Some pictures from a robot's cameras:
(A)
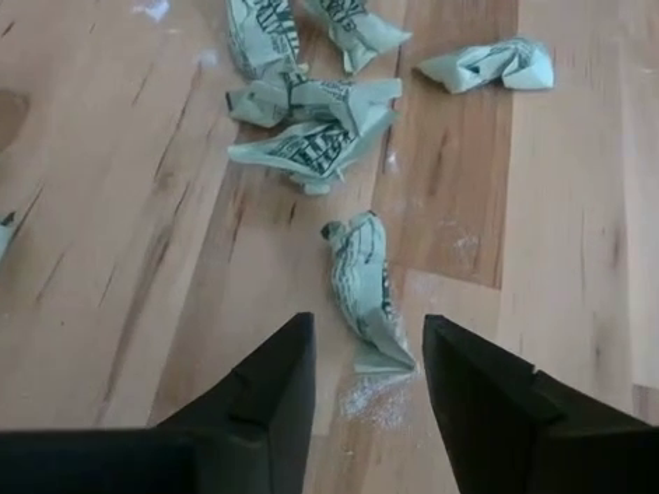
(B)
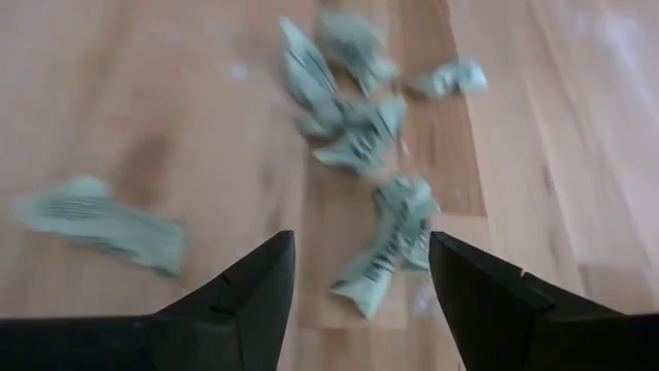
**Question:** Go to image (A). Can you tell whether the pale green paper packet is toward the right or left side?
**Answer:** right

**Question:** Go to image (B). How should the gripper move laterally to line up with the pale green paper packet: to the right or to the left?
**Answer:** left

